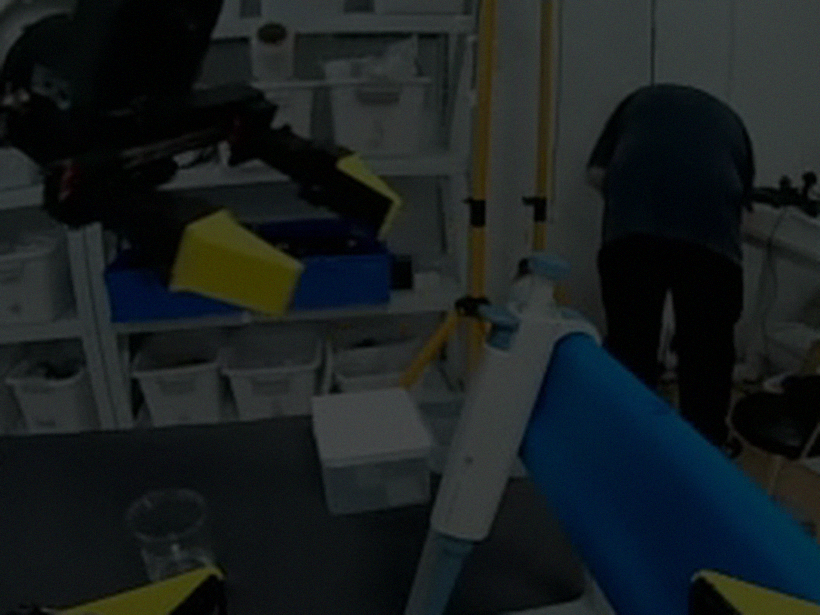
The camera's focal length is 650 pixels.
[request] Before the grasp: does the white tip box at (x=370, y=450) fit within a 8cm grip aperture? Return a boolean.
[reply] False
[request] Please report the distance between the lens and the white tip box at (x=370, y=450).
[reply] Approximately 58.7cm.
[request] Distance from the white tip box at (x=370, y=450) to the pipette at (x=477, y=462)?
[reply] Approximately 30.1cm.
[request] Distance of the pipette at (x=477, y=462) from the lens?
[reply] Approximately 30.3cm.
